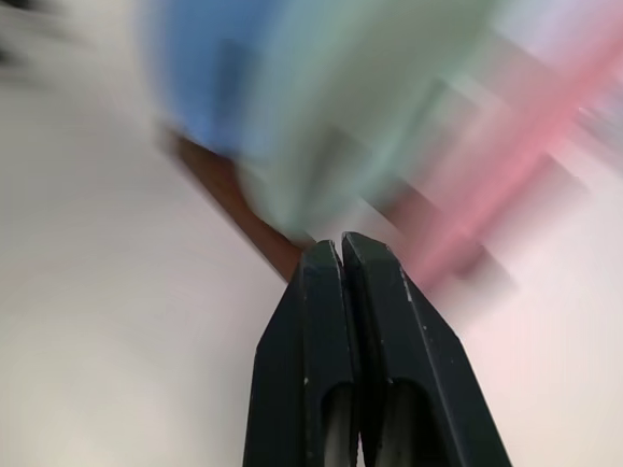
Operator: Quick one: depth of the surface at x=313, y=333 in centimeters? Digits only.
Robot: 6.3
Operator: The surface at x=410, y=302 — depth in centimeters? Digits only.
Robot: 6.7
Operator: Give me the range from the camera to the surface at x=314, y=267. In centimeters, please. Digits only.
Robot: 7.6
Operator: How much more depth does the surface at x=476, y=131 have than the surface at x=281, y=315 in centimeters? Digits only.
Robot: 9.6
Operator: Of the two, the surface at x=540, y=95 and the surface at x=449, y=329, which is closest to the camera?
Robot: surface at x=449, y=329
